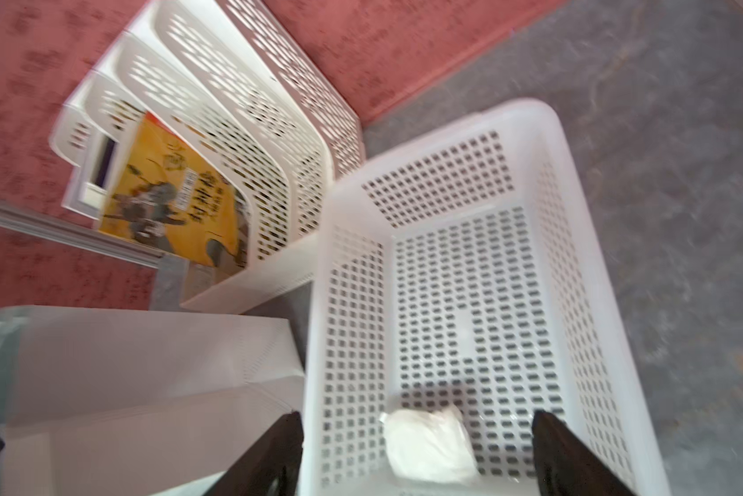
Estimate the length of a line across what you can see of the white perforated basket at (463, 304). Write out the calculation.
Physical span ≈ 26.2 cm
Opposite edges: (310, 328), (617, 311)
Apparent span = √((617 - 310)² + (328 - 311)²) = 307 px
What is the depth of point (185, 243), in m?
0.399
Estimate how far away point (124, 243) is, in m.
0.738
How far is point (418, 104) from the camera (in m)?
0.489
